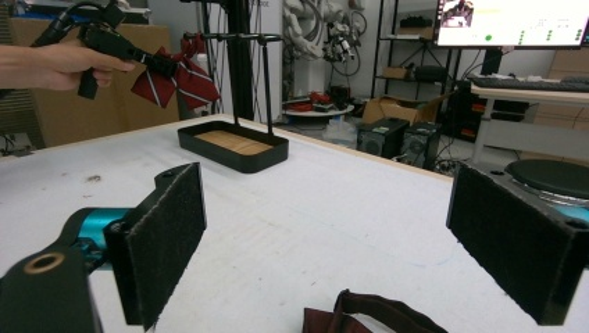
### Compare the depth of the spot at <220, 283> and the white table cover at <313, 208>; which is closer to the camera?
The spot at <220, 283> sits closer.

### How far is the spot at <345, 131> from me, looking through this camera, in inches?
The camera is 111.9 inches from the spot at <345, 131>.

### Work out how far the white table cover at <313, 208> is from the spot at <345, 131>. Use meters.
Straight line: 2.556 meters.

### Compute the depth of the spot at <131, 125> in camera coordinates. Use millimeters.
Roughly 1783 millimeters.

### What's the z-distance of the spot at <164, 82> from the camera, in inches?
The depth is 20.2 inches.

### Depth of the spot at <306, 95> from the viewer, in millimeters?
Maybe 3281 millimeters.

